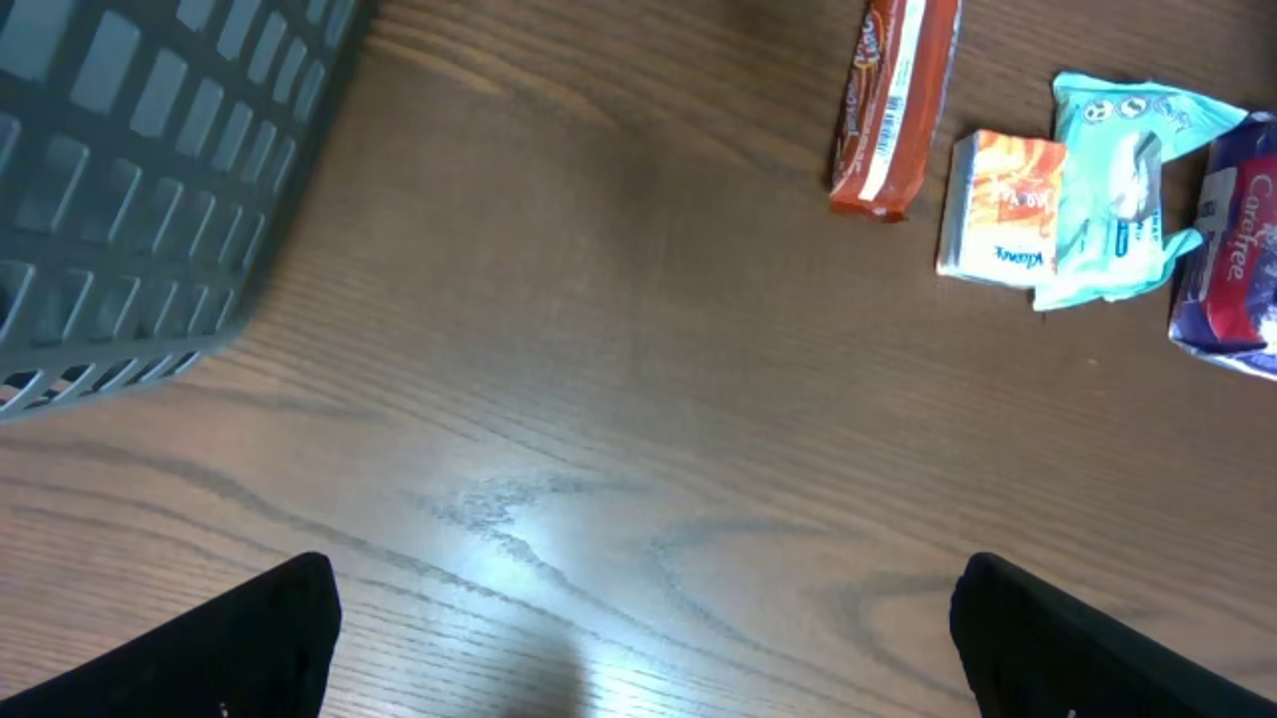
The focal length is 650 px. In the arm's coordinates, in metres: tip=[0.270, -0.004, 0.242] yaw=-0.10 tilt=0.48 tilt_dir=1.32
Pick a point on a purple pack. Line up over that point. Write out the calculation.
Purple pack: at (1226, 310)
Where the gripper would land: (607, 431)
Error right in the image ≈ 0.312 m
Error up in the image ≈ 0.065 m
Image right, in the arm's axes = (cos(yaw), sin(yaw)) = (cos(-0.10), sin(-0.10)) = (0.995, -0.100)
Image up, in the arm's axes = (-sin(yaw), cos(yaw)) = (0.100, 0.995)
Move = error right × image right + error up × image up = 0.312 × (0.995, -0.100) + 0.065 × (0.100, 0.995) = (0.317, 0.033) m
New position = tip + move = (0.270, -0.004) + (0.317, 0.033) = (0.587, 0.029) m
Distance to move = √(0.317² + 0.033²) = 0.319 m
Lined up before moving (within 0.02 m)? 0.319 ≥ 0.02, so no
